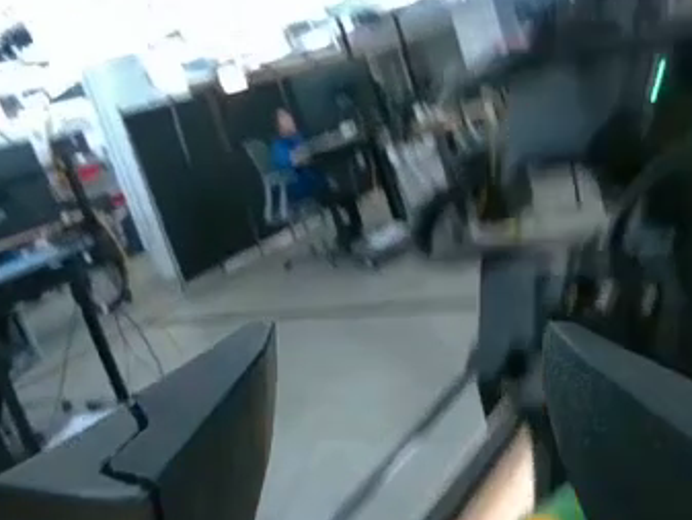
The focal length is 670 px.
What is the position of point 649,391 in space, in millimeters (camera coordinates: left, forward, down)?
(-36, 79, 15)

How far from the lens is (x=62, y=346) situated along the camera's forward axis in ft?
13.35

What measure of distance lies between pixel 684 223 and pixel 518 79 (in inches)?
3.37

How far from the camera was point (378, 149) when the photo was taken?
5121mm

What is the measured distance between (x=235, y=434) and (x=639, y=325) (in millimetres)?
213

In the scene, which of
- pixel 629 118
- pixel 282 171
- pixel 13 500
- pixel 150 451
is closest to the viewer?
pixel 13 500

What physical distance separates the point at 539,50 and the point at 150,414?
0.23m

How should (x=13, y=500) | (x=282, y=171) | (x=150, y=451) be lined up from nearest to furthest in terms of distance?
1. (x=13, y=500)
2. (x=150, y=451)
3. (x=282, y=171)

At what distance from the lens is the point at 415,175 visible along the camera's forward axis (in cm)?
519.4

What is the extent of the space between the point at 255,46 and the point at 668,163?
5.48 meters

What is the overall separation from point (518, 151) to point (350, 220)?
16.237ft

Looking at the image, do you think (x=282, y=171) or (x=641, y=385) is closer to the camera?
(x=641, y=385)

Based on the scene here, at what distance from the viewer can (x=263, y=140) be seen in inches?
209.70

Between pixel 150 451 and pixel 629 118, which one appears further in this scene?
pixel 629 118

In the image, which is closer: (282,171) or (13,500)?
(13,500)

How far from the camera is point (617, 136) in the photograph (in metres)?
0.23

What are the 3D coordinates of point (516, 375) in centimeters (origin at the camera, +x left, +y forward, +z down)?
(-8.0, 31.2, 5.3)

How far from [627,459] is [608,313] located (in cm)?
18.3

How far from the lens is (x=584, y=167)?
0.800ft

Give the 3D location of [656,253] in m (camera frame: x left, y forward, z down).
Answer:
(-0.121, 0.257, -0.003)

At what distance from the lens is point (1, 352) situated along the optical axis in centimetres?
319.9

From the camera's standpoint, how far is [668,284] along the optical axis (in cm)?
25.7

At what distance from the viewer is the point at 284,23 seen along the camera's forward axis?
5.37 m
